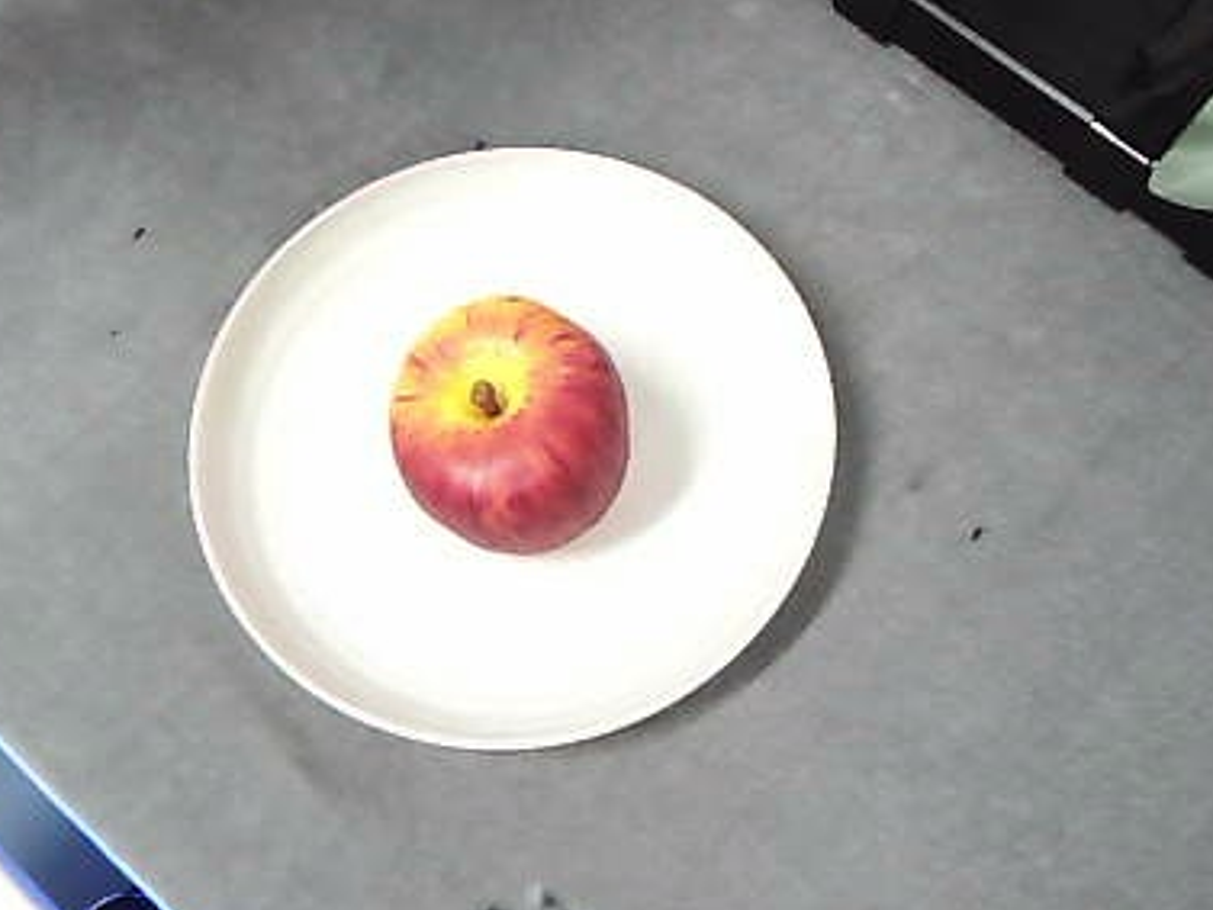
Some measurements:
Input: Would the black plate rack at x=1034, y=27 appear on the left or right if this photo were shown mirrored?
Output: Left
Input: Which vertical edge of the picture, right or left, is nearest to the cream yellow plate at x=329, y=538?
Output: Left
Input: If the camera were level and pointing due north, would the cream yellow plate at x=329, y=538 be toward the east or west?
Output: West
